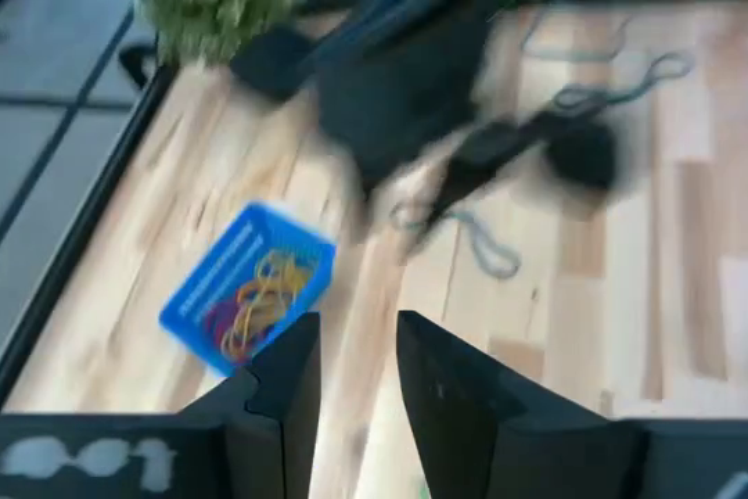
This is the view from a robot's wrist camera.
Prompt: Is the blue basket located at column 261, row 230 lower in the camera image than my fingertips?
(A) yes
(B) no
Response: (B) no

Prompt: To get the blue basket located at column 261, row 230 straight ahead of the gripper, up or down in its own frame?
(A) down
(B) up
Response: (A) down

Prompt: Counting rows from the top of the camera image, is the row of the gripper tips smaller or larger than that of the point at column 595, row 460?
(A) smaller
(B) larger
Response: (A) smaller

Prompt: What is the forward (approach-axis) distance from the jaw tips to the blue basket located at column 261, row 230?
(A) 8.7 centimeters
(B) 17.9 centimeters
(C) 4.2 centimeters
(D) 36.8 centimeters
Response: (D) 36.8 centimeters

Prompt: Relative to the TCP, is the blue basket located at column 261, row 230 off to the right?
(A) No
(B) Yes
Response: (A) No

